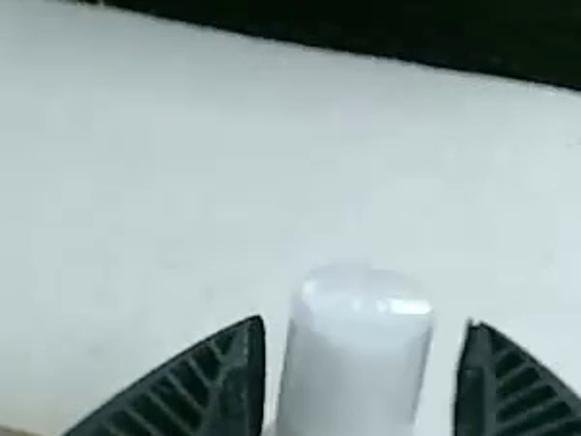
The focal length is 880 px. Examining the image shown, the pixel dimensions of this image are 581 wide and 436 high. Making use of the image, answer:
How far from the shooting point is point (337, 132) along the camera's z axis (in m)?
0.353

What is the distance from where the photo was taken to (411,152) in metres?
0.346

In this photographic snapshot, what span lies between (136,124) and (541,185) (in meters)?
0.161

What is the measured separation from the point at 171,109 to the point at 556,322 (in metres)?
0.172

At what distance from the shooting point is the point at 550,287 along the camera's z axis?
30.4 cm

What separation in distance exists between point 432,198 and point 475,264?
34 millimetres

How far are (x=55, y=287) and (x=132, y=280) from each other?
26 mm

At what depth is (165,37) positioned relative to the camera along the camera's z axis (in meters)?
0.390

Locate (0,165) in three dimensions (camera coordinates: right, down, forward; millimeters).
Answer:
(-110, -20, 336)

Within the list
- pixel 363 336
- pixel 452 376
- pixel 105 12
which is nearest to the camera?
pixel 363 336

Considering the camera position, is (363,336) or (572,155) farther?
(572,155)

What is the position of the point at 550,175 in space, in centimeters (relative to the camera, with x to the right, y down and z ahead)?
(10.1, -1.7, 34.0)

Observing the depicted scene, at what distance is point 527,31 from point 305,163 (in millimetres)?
246

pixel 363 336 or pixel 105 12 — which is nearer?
pixel 363 336

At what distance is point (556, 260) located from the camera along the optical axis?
312 mm

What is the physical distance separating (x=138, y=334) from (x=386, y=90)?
153 millimetres

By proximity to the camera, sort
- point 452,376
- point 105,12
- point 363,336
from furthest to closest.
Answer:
point 105,12, point 452,376, point 363,336

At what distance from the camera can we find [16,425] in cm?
26.9

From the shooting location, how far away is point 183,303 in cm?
29.7

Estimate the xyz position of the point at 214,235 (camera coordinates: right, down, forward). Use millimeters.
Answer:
(-27, 6, 316)

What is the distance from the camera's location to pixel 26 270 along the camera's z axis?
30.7 cm

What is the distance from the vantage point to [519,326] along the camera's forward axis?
0.961ft
